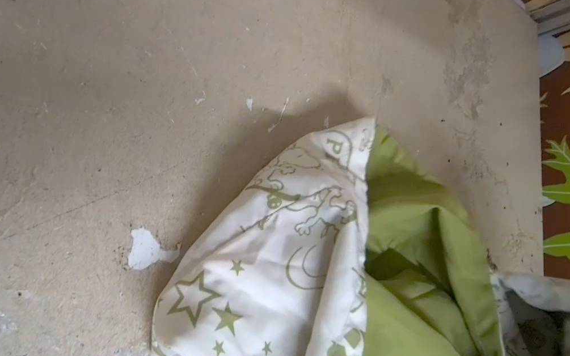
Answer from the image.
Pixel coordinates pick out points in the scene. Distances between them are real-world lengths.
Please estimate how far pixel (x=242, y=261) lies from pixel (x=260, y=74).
12.3 centimeters

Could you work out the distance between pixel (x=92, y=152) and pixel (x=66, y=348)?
9.0 centimeters

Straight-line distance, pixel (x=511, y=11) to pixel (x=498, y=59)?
8.3 centimeters

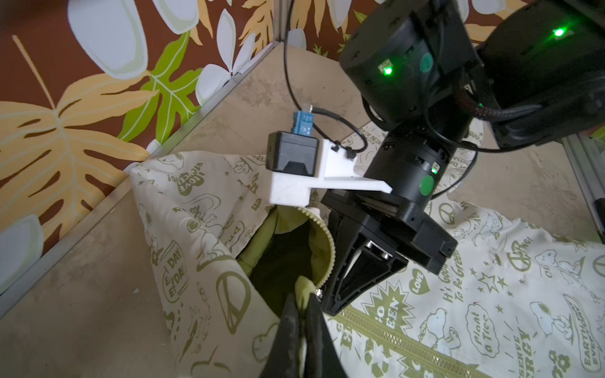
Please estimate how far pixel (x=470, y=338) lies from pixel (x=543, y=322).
10.6 centimeters

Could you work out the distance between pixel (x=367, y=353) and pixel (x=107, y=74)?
42.8 centimeters

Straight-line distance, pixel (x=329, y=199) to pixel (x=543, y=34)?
16.6 centimeters

